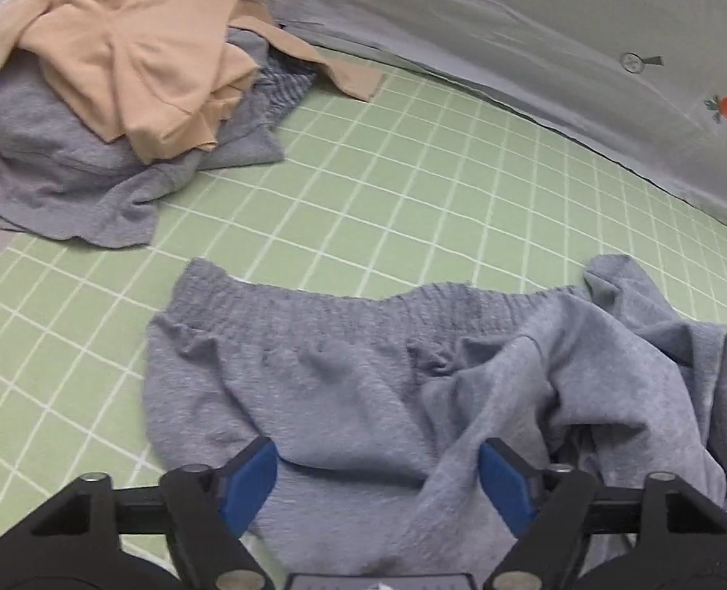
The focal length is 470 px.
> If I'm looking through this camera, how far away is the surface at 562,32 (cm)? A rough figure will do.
approximately 46 cm
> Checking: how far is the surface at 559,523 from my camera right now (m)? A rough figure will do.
approximately 0.07 m
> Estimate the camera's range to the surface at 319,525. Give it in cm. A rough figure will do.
approximately 21 cm
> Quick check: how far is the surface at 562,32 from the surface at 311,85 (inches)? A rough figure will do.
approximately 12 in
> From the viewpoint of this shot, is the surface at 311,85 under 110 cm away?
yes
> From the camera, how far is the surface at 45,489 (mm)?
approximately 211 mm
